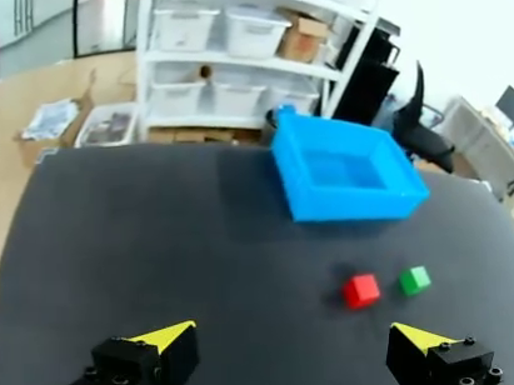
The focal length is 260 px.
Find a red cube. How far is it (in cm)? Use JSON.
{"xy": [360, 291], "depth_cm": 29.6}
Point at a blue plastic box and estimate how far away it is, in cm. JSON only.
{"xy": [344, 170], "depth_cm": 46.4}
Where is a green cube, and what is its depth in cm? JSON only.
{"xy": [415, 280], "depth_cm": 33.3}
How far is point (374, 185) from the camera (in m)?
0.47
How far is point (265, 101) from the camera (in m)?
1.40
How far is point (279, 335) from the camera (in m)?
0.27
